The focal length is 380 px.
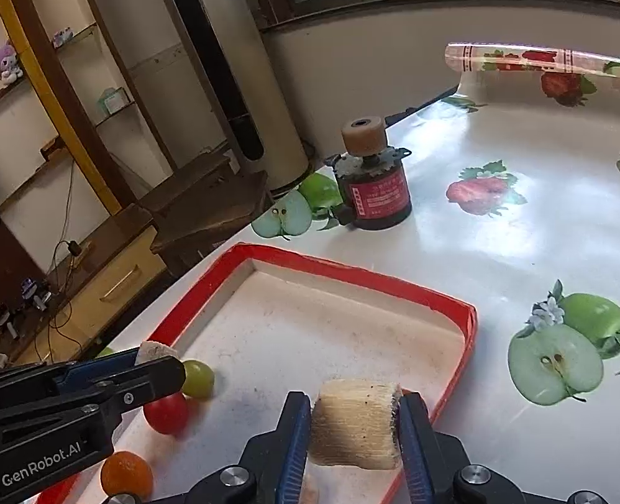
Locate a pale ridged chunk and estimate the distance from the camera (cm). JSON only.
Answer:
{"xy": [355, 430], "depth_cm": 11.5}

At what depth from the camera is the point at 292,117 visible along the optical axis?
219.1 centimetres

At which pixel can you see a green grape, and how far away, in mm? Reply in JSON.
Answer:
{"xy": [197, 378], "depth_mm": 237}

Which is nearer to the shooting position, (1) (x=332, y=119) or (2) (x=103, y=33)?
(2) (x=103, y=33)

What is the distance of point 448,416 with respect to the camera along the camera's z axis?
0.600ft

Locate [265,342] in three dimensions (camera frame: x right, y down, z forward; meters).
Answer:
(-0.032, 0.063, 0.263)

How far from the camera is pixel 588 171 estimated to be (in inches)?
11.56

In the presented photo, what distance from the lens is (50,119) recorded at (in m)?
1.488

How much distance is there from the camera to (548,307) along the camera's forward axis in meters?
0.208

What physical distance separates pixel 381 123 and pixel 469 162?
0.456 feet

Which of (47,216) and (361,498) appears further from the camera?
(47,216)

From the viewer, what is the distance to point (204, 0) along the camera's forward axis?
142.9 cm

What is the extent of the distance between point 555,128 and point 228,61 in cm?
161.5

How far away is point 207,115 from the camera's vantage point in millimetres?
2039

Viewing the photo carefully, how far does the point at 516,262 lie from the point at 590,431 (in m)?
0.134

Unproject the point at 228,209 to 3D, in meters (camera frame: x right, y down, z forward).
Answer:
(-0.242, -0.129, 1.114)

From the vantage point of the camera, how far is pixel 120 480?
18.2cm

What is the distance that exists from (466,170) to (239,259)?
0.234 metres
